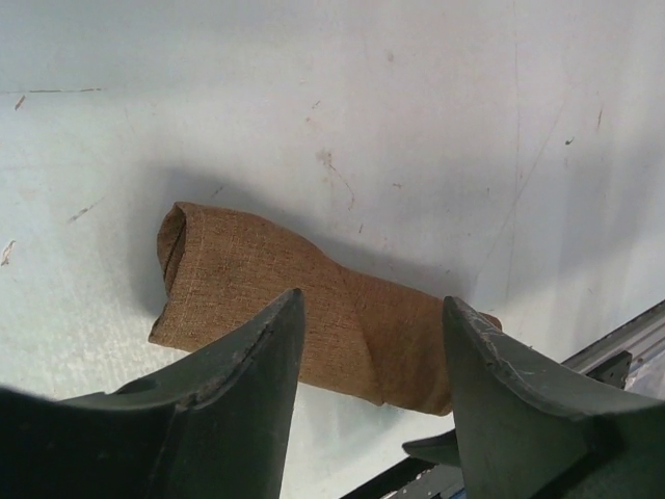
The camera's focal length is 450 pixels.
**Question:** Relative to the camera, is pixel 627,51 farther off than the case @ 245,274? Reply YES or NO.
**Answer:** YES

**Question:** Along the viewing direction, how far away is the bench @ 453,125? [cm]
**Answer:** 29.6

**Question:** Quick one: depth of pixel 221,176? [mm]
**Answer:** 230

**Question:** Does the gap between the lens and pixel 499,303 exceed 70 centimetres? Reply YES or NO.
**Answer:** NO

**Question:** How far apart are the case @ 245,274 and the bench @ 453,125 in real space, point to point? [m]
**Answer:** 0.173

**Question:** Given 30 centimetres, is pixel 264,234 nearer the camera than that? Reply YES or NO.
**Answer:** YES

